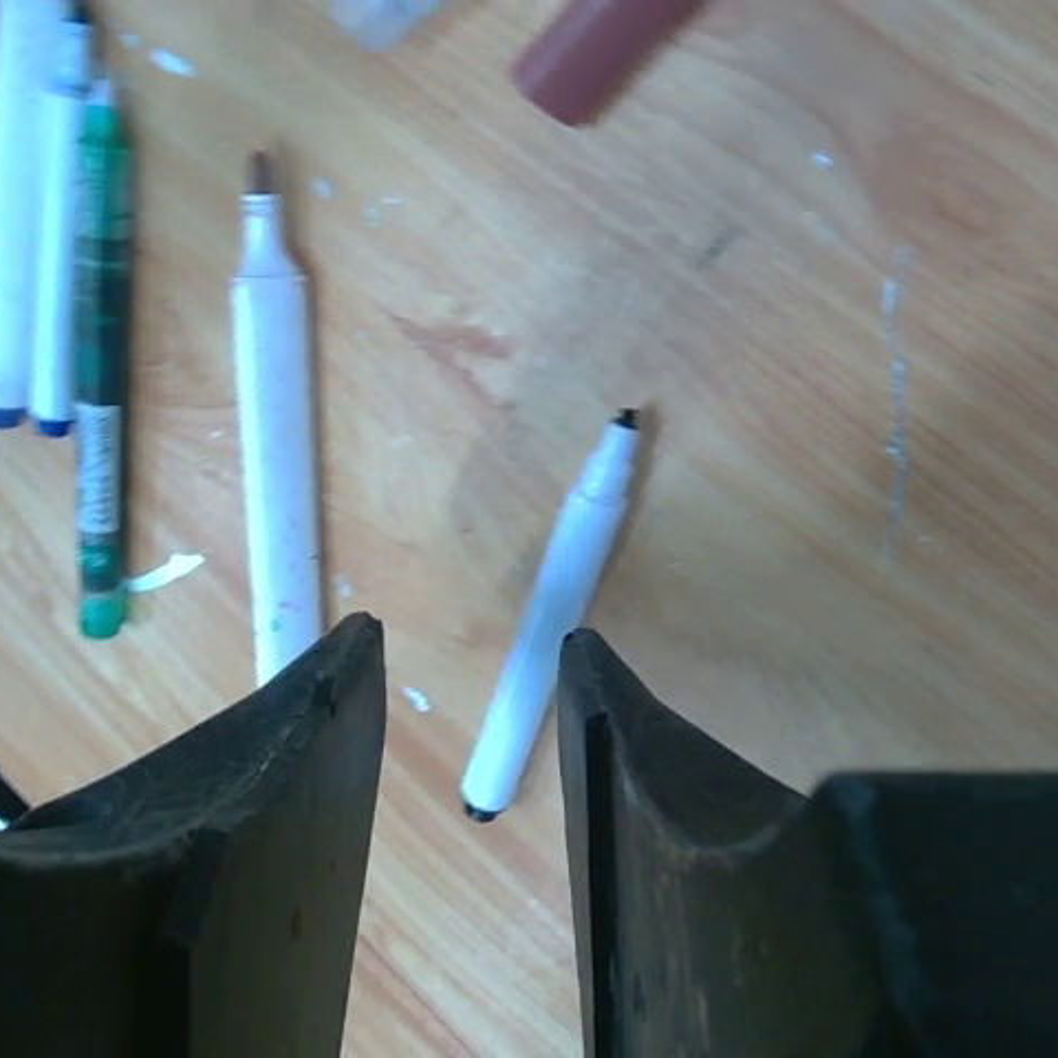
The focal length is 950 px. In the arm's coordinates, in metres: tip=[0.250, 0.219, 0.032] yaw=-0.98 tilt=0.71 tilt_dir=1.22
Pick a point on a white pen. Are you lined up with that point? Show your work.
White pen: at (589, 519)
Going straight down, the gripper lands at: (527, 592)
Error right in the image ≈ 0.015 m
Error up in the image ≈ 0.017 m
Image right, in the arm's axes = (cos(yaw), sin(yaw)) = (cos(-0.98), sin(-0.98)) = (0.557, -0.830)
Image up, in the arm's axes = (-sin(yaw), cos(yaw)) = (0.830, 0.557)
Move = error right × image right + error up × image up = 0.015 × (0.557, -0.830) + 0.017 × (0.830, 0.557) = (0.022, -0.003) m
Goal = tip + move = (0.250, 0.219) + (0.022, -0.003) = (0.272, 0.216) m
Distance to move = √(0.022² + (-0.003)²) = 0.022 m
Lined up (within 0.02 m)? 0.022 ≥ 0.02, so no
